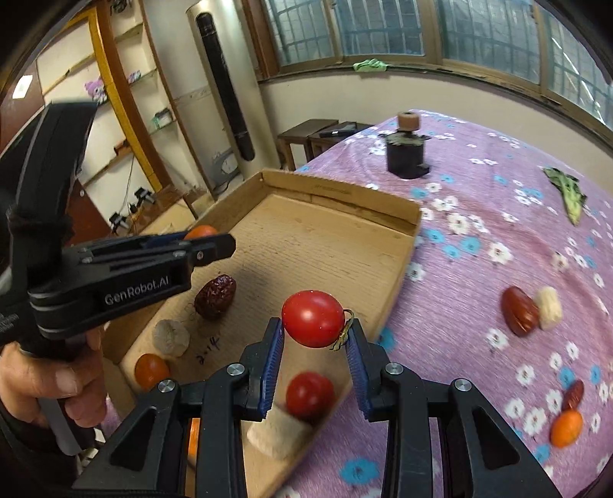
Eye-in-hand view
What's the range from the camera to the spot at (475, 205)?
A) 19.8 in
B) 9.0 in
B

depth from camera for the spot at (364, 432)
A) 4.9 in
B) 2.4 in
A

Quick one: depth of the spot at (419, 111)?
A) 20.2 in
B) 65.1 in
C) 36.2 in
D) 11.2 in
A

